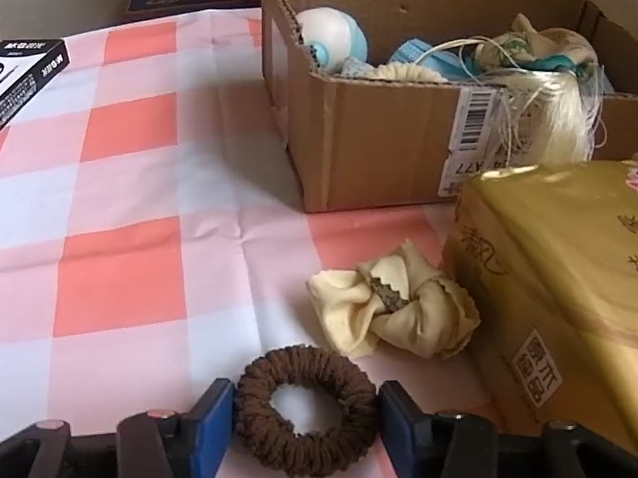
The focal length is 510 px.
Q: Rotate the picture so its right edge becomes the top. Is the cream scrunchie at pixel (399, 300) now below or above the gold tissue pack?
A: below
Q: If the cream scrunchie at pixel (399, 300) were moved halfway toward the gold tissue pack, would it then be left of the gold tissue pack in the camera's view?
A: yes
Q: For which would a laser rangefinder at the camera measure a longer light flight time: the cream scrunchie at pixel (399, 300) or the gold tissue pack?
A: the cream scrunchie
